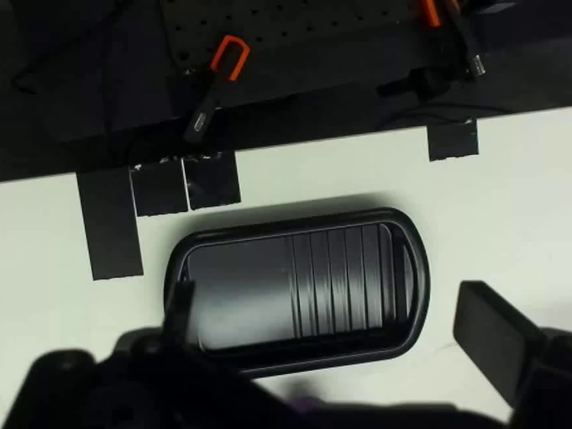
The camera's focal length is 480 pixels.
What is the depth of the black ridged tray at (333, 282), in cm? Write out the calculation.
Real size ≈ 15.4 cm
Edge pixels: (287, 220), (307, 370)
Size in the image = √((307 − 287)² + (370 − 220)²) = 151 px
Depth = focal length × real size ÷ size in the image = 480 × 15.4 ÷ 151 = 49.0 cm
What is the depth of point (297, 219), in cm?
48.7
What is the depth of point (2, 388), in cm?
50.4
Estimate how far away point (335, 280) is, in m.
0.49
